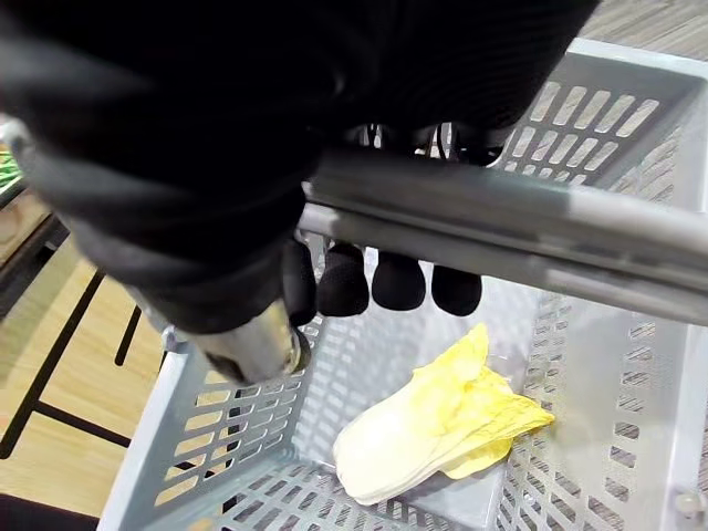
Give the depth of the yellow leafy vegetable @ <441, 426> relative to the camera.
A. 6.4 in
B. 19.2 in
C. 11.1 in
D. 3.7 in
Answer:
C.
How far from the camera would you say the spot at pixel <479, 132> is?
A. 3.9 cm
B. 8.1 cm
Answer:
B.
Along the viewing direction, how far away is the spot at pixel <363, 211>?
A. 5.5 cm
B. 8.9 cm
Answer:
B.
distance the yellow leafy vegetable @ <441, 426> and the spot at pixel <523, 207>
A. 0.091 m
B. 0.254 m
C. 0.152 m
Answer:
B.
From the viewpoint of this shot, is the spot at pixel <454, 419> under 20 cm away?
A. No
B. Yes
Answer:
A.
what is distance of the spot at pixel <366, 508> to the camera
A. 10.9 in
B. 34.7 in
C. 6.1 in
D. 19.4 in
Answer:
A.
